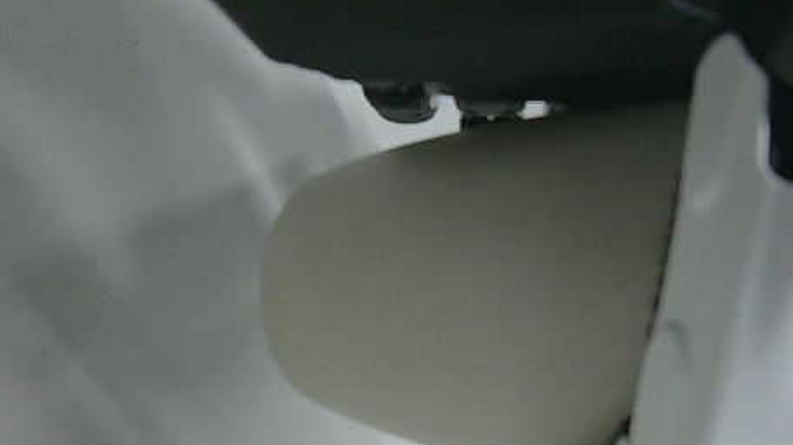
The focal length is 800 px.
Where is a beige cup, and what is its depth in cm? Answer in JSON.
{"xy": [470, 305], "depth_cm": 11.5}
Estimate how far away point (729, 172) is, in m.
0.08
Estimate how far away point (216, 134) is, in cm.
21.9
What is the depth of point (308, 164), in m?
0.26
